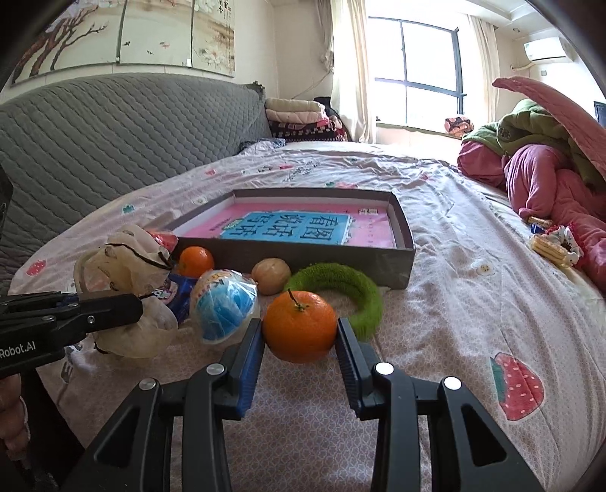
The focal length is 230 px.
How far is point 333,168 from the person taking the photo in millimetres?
666

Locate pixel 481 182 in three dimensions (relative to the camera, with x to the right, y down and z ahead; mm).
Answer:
(679, -309, 641)

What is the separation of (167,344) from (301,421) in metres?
0.10

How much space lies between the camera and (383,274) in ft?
0.64

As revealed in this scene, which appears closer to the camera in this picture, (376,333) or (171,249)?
(376,333)

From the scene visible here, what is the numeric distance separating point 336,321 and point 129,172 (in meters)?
0.93

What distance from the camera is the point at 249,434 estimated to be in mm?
99

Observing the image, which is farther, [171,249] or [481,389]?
[171,249]

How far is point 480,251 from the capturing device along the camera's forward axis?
0.25 meters

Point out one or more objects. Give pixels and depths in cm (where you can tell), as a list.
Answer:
- green fuzzy ring (341, 280)
- grey quilted headboard (95, 133)
- pink book (303, 227): 30.8 cm
- shallow grey box (303, 261): 20.6 cm
- brown round fruit (271, 275): 19.0 cm
- blue-and-white packet (224, 303): 12.8 cm

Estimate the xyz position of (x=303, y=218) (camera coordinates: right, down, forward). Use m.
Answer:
(0.004, -0.068, 0.341)

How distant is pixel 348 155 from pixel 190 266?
2.774ft

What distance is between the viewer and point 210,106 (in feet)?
3.41

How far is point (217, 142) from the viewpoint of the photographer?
1.15 m

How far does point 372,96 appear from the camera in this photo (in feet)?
6.80

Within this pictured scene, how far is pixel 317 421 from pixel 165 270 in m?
0.12

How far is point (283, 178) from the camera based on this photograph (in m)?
0.58

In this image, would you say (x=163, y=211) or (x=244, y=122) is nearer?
(x=163, y=211)
